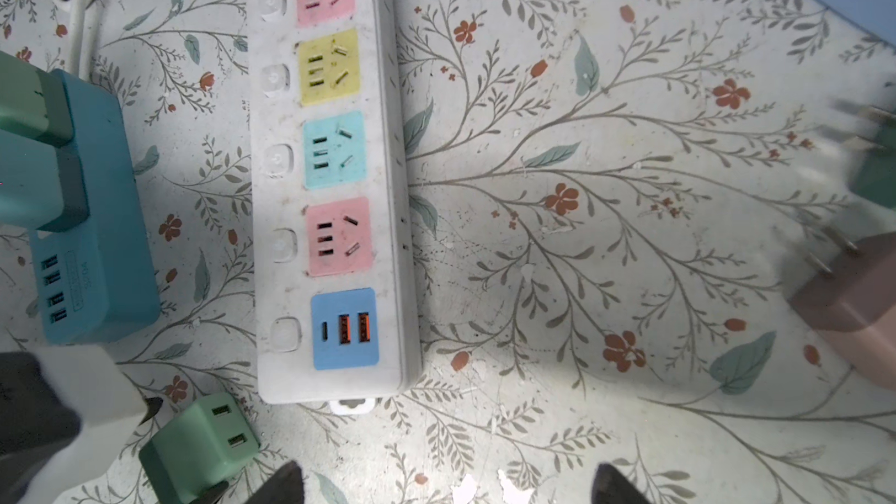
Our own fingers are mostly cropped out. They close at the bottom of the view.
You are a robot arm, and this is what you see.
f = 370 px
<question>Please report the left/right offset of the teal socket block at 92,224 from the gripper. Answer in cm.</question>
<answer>Close to 20.4 centimeters left.</answer>
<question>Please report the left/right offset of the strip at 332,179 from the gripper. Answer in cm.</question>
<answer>Close to 5.5 centimeters left.</answer>
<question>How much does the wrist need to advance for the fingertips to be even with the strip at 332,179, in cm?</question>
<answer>I'd say 12.5 centimeters.</answer>
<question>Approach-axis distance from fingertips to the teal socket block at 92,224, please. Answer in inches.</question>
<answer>5.7 inches in the pointing direction.</answer>
